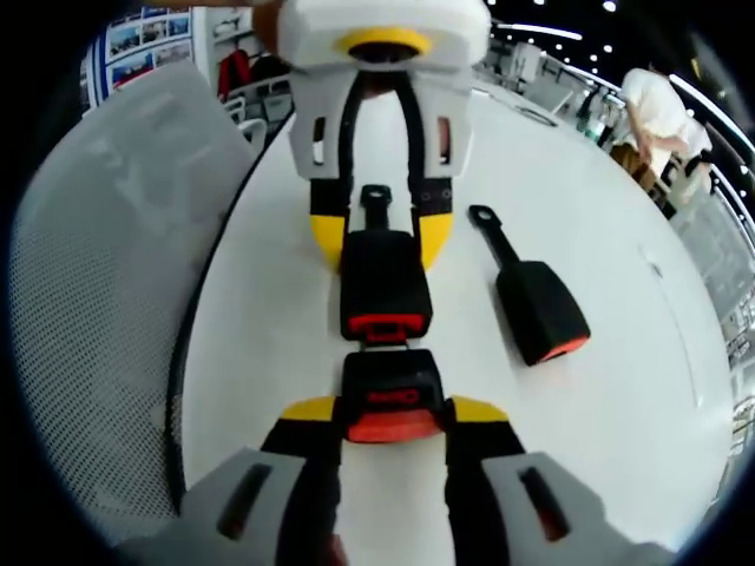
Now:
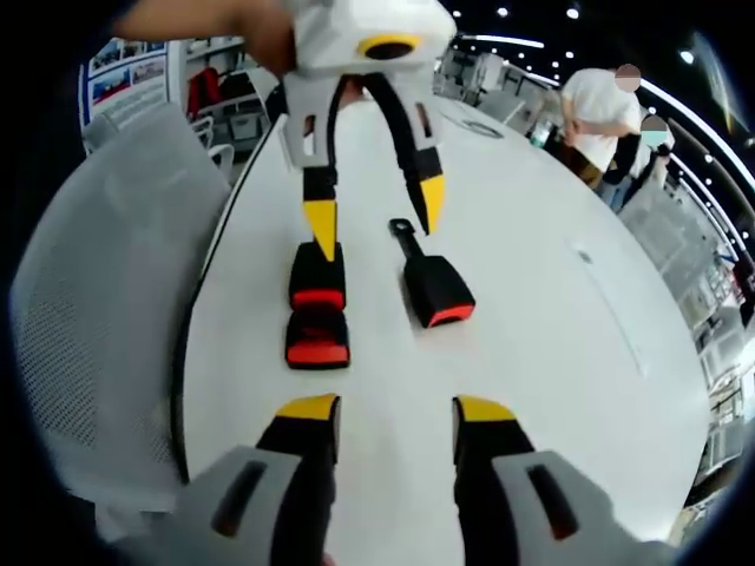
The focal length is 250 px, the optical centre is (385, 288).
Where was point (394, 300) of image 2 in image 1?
[487, 318]
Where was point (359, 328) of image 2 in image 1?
[441, 363]
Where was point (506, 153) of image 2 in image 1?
[564, 147]
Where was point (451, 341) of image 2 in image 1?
[552, 379]
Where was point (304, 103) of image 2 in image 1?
moved
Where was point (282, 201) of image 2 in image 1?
hidden
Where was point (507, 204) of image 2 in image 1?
[583, 200]
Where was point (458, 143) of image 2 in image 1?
[514, 128]
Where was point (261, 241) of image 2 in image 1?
[295, 223]
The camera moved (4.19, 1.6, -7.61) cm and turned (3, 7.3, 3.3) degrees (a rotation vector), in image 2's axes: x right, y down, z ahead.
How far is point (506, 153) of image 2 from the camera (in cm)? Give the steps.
In image 1: (564, 147)
Lens distortion: too large to triangulate
Estimated depth ≈ 65.3 cm
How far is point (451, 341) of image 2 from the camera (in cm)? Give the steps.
In image 1: (552, 379)
Lens distortion: too large to triangulate
Estimated depth ≈ 22.6 cm
